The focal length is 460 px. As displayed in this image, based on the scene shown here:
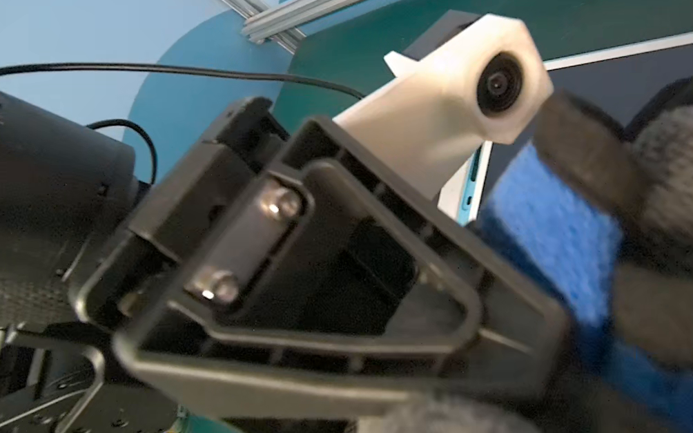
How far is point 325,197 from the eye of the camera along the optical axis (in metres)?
0.103

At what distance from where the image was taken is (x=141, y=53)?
79.4cm

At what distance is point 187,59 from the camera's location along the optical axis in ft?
2.749

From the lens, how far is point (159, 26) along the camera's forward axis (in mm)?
808

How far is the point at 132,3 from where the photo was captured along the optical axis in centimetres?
78.0

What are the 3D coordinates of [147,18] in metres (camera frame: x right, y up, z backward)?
(-0.325, 0.308, -0.796)

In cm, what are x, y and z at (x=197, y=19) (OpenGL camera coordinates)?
(-26.0, 33.0, -84.4)

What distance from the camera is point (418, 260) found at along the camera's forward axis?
0.271 feet

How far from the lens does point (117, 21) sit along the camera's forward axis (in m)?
0.770

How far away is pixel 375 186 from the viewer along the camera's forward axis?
0.328 feet

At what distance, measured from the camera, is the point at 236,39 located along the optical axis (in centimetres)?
88.9

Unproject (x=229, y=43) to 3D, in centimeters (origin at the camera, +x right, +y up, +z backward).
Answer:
(-21.4, 30.4, -88.3)
